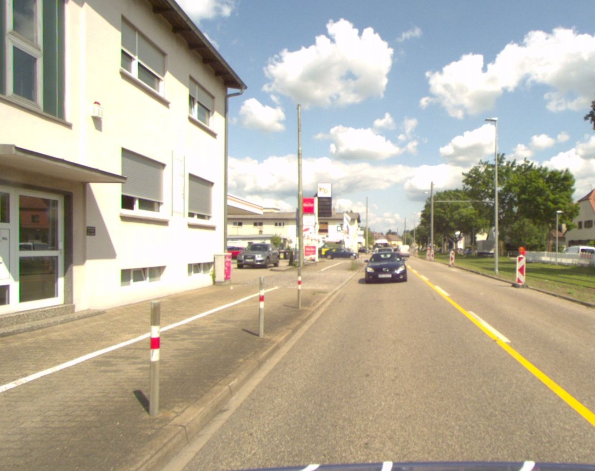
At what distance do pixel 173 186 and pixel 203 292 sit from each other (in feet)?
11.5

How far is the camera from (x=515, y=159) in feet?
170

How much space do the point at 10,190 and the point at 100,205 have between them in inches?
79.8

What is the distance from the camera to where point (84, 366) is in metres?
6.07

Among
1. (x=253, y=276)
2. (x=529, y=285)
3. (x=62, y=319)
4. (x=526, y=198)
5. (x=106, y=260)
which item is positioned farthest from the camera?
(x=526, y=198)

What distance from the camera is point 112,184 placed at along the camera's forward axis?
8.86 metres

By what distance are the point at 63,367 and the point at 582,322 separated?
937 cm

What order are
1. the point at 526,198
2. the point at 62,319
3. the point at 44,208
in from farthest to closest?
1. the point at 526,198
2. the point at 44,208
3. the point at 62,319

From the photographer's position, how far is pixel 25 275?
375 inches

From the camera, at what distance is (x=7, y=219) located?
794 cm

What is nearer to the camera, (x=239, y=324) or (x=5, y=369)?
(x=5, y=369)

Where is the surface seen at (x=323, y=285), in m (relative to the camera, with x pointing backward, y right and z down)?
(-17.52, 1.30, 2.08)

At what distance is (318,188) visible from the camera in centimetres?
3991

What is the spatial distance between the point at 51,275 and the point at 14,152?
2.56 meters

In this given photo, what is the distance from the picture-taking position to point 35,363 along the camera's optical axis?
20.4ft

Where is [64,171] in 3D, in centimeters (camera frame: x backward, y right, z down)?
(-772, -352, -99)

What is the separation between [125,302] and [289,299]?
422cm

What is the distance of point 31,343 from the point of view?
24.5 feet

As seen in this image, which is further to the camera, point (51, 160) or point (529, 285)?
point (529, 285)

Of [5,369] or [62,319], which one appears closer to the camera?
[5,369]

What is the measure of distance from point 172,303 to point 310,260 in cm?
1988

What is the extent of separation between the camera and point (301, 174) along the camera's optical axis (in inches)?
1139

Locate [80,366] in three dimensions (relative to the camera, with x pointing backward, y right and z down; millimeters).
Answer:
(-6025, -2636, 1691)
